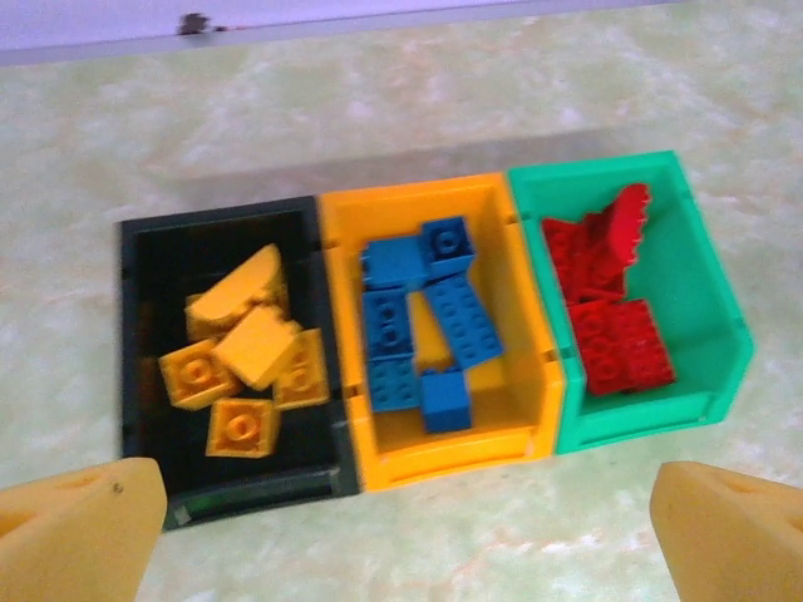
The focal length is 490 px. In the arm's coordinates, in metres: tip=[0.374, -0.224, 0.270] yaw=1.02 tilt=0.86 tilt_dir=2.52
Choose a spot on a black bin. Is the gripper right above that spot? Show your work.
Black bin: pixel (136, 340)
Going straight down, the gripper lands at: (381, 471)
Error right in the picture ≈ -0.139 m
Error up in the picture ≈ 0.066 m
Picture right, in the arm's axes = (cos(yaw), sin(yaw)) = (cos(1.02), sin(1.02)) = (0.523, 0.852)
Picture up, in the arm's axes = (-sin(yaw), cos(yaw)) = (-0.852, 0.523)
Move = error right × picture right + error up × picture up = -0.139 × (0.523, 0.852) + 0.066 × (-0.852, 0.523) = (-0.129, -0.084) m
Target = tip + move = (0.374, -0.224) + (-0.129, -0.084) = (0.245, -0.308) m
Distance to move = √((-0.129)² + (-0.084)²) = 0.154 m
Lined up (within 0.02 m)? 0.154 ≥ 0.02, so no
